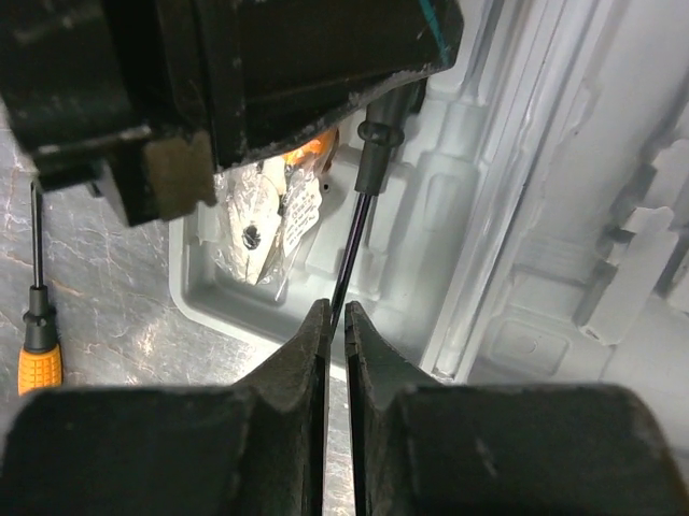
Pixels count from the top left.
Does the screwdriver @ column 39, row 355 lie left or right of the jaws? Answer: Left
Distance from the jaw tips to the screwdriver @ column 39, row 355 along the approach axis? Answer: 3.8 cm
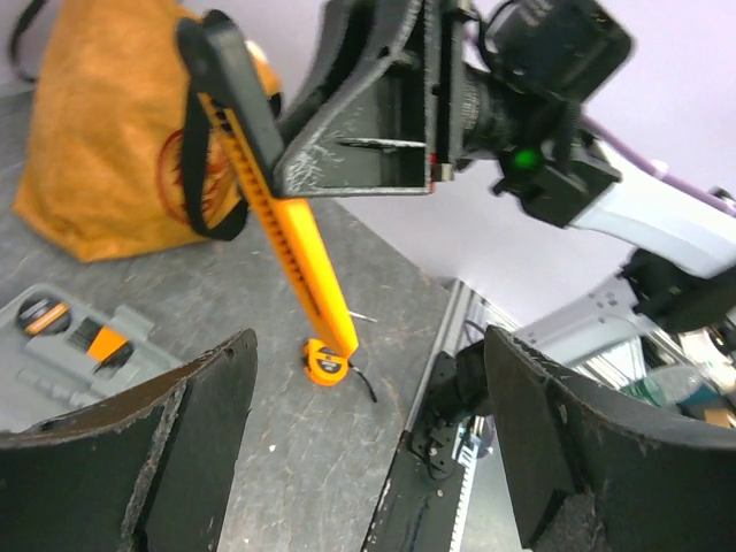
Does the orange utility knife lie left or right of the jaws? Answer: Left
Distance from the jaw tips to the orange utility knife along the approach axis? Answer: 7.4 cm
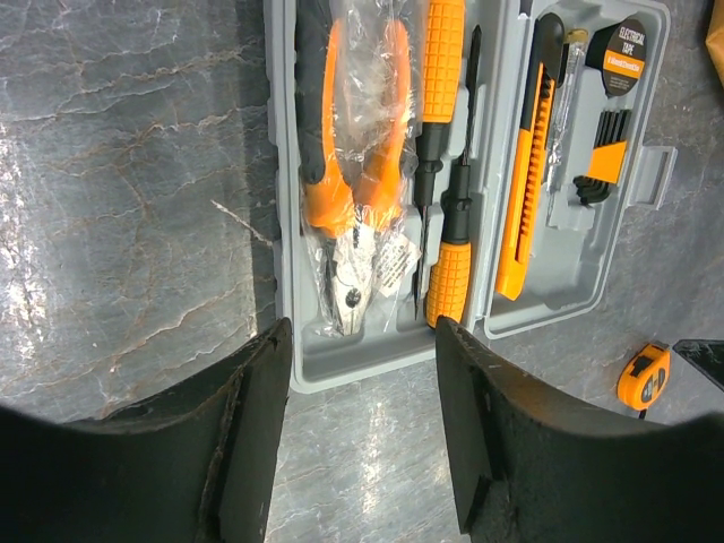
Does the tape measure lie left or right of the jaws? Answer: Right
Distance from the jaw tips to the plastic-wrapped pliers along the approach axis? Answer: 6.8 cm
